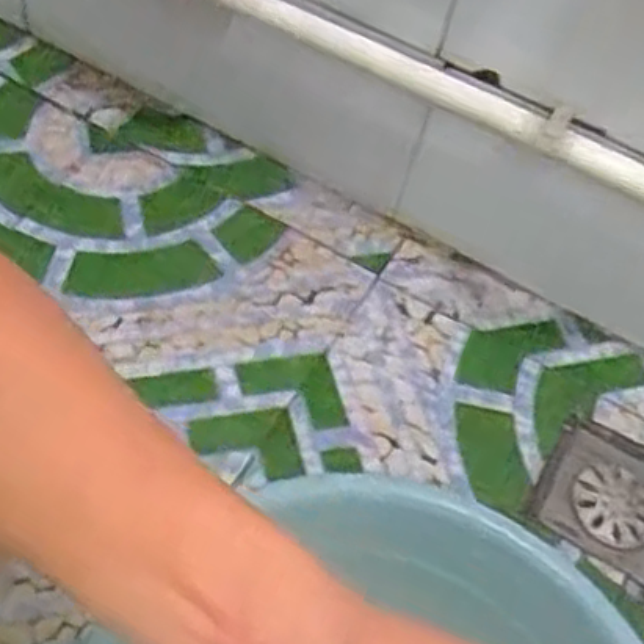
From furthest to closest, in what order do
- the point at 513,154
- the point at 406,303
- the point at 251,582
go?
the point at 406,303 > the point at 513,154 > the point at 251,582

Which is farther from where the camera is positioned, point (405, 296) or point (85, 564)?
point (405, 296)

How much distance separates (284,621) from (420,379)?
22.13 inches

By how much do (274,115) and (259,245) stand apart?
0.130m

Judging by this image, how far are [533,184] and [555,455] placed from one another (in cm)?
22.0

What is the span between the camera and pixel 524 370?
856 mm

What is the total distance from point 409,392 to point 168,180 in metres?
0.298

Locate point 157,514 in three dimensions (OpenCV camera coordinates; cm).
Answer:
(-5.0, 5.8, 30.0)

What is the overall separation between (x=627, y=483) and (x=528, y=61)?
0.343 m

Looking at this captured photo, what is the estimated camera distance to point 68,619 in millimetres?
682

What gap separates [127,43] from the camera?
93.9 centimetres

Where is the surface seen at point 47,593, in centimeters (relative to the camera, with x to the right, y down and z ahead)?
(-19.2, 18.9, 69.3)

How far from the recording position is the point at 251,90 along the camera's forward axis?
0.903 metres

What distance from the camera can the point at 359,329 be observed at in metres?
0.854

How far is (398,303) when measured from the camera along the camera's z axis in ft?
2.874

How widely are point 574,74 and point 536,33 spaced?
0.046m

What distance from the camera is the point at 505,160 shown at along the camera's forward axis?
804mm

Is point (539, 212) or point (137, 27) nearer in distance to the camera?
point (539, 212)

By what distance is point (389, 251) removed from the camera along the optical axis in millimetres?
900

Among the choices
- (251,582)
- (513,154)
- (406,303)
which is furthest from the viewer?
(406,303)

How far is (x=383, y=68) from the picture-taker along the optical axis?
74.8 centimetres

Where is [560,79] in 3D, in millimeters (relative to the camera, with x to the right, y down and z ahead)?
(184, -189, 766)

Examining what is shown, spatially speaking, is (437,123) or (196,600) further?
(437,123)
